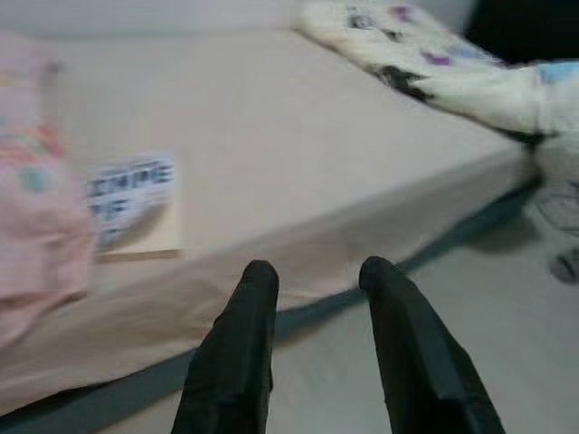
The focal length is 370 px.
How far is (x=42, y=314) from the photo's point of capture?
40.6 cm

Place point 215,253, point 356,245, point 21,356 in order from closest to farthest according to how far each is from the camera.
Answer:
point 21,356 < point 215,253 < point 356,245

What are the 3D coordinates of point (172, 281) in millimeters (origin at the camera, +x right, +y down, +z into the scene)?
(-159, 87, 493)

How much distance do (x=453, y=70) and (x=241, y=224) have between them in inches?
34.46

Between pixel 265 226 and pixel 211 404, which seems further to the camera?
pixel 265 226

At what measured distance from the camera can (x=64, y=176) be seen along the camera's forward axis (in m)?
0.455

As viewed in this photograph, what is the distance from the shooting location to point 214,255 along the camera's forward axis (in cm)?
53.1

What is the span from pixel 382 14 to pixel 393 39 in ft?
0.736

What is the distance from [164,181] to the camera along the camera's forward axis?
2.002 ft

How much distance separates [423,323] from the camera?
0.242ft

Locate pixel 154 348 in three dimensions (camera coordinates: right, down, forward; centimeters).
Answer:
(-19.2, 18.5, 51.7)

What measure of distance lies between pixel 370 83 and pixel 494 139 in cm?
35.8

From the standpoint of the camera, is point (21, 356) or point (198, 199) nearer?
point (21, 356)

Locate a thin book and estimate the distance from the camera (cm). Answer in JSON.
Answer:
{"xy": [131, 202], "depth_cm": 56.4}

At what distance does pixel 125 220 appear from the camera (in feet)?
1.729

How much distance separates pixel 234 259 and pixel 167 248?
0.094m

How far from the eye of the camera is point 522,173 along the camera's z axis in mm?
1039

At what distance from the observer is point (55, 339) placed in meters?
0.421
